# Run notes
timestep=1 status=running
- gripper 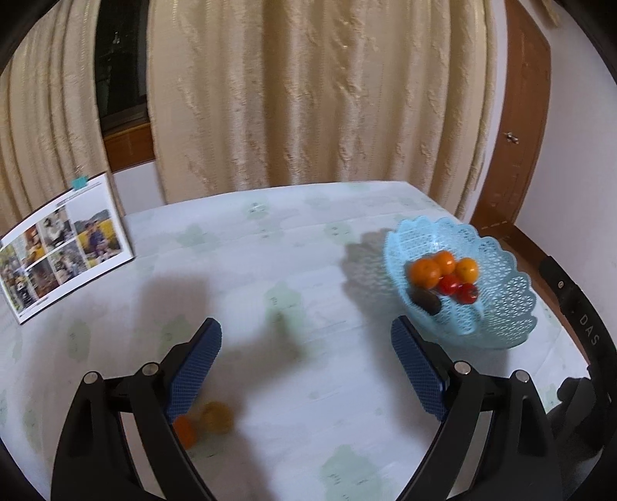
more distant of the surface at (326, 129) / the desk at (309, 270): the surface at (326, 129)
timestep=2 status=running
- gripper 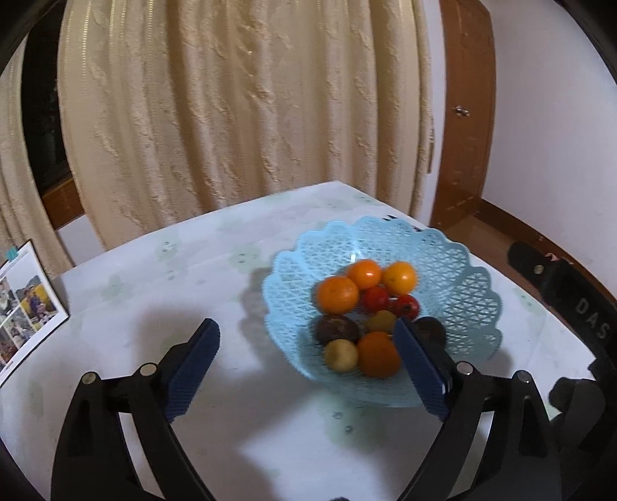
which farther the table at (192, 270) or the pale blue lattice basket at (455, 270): the table
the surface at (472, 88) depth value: 41.2in
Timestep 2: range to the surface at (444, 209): 59.8in
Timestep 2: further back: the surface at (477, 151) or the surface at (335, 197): the surface at (477, 151)
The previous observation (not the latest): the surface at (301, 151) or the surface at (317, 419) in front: the surface at (317, 419)
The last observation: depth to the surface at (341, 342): 6.8in
